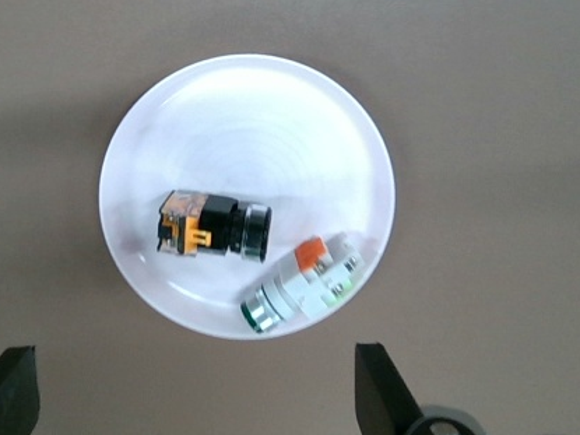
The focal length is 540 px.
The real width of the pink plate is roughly 18.5 cm.
